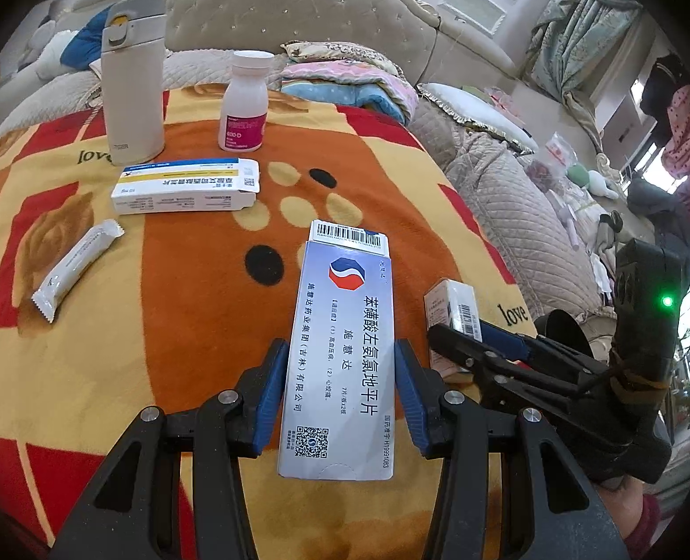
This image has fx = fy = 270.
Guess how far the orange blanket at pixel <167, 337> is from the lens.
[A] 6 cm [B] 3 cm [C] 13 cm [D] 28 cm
C
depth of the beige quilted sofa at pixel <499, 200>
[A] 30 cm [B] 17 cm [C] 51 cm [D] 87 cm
D
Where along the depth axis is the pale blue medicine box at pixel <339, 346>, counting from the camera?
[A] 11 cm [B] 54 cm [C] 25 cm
A
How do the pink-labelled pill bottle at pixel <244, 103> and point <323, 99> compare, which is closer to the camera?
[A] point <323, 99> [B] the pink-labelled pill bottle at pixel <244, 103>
B
